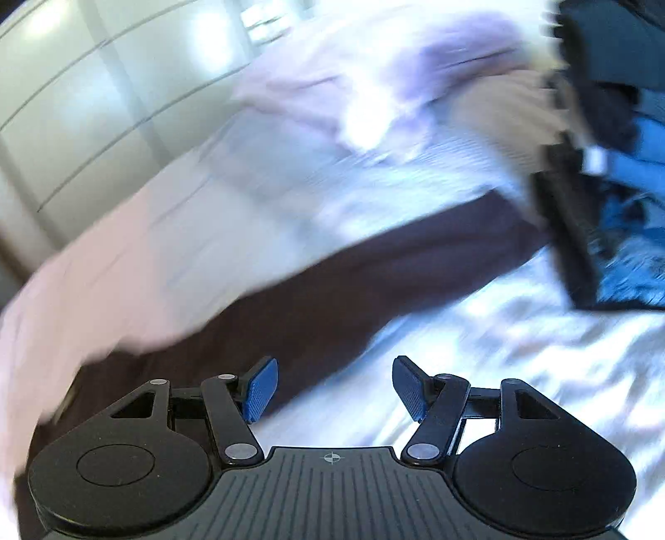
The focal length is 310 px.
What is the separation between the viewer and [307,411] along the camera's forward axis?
0.230 metres

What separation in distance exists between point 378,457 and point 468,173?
39.5cm

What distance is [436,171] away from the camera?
37.8cm

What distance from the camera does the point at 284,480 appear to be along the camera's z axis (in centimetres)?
4.9

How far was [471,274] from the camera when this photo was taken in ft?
0.877

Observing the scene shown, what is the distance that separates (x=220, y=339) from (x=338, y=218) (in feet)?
0.665

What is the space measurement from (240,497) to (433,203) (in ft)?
1.175

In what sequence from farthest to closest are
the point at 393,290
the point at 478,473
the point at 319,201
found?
the point at 319,201
the point at 393,290
the point at 478,473

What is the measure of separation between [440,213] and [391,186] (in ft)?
0.282

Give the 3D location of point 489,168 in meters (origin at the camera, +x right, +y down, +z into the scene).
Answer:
(0.206, -0.165, 0.359)

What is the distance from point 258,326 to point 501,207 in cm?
30.3

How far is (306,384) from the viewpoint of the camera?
0.247m

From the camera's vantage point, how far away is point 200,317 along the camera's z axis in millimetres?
345

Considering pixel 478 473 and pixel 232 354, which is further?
pixel 232 354

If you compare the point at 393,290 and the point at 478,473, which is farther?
the point at 393,290

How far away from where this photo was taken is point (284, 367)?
0.269 metres

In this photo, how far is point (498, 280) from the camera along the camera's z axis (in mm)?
255

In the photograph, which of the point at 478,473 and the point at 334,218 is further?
the point at 334,218

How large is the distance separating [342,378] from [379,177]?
282mm

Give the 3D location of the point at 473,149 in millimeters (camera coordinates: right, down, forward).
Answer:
(196, -202, 383)

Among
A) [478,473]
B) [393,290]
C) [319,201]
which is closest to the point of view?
[478,473]

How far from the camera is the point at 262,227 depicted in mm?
419

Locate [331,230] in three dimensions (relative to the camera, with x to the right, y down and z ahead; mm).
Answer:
(-6, -72, 371)
